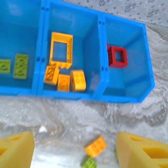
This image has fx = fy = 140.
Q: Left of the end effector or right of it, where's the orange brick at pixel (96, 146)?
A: Right for the orange brick at pixel (96, 146).
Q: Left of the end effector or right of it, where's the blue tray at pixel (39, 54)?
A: Left for the blue tray at pixel (39, 54).
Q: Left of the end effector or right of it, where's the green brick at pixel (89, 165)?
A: Right for the green brick at pixel (89, 165).
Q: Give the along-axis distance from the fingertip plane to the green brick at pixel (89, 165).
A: Roughly 17.1 centimetres.
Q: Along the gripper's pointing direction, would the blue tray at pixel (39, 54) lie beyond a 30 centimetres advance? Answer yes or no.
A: No
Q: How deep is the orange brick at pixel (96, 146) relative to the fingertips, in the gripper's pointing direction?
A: 20.4 centimetres or so.
